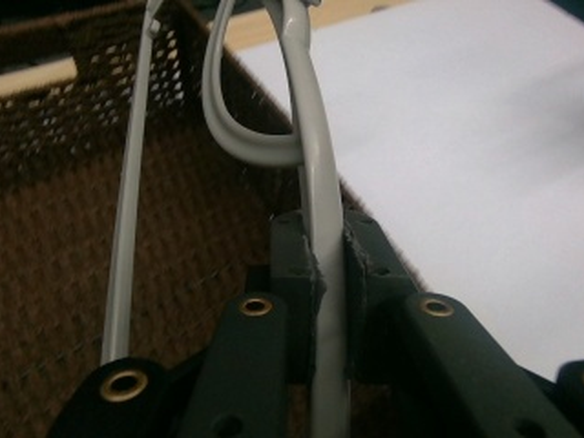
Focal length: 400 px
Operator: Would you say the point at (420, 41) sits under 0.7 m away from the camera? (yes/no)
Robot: yes
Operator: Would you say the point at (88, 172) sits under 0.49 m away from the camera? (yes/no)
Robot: yes
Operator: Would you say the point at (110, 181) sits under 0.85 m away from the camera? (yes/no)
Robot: yes
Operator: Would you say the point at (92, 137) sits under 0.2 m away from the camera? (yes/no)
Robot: no
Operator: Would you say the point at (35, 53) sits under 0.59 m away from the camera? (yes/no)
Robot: yes
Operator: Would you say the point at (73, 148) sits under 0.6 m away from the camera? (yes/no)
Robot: yes
